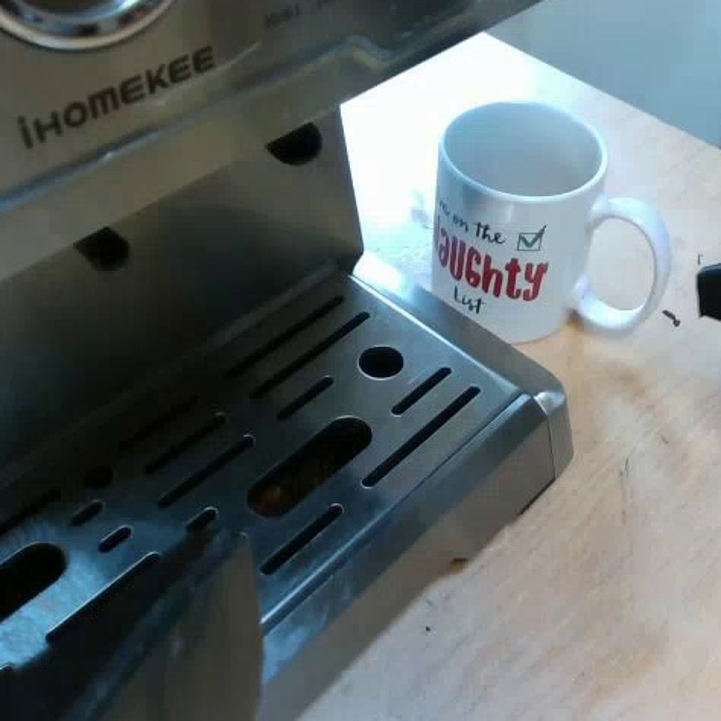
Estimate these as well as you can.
Input: Can I get the width of the mug at x=513, y=219?
1. 0.058 metres 2. 0.108 metres
Output: 2
